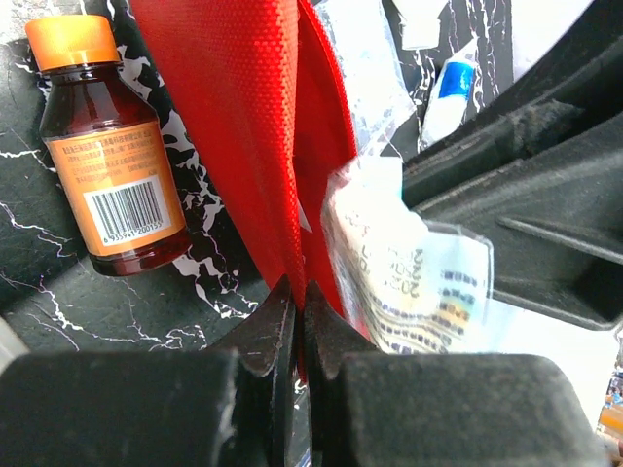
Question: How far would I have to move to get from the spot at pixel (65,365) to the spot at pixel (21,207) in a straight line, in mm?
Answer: It comes to 162 millimetres.

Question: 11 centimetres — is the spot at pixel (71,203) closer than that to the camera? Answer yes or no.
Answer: No

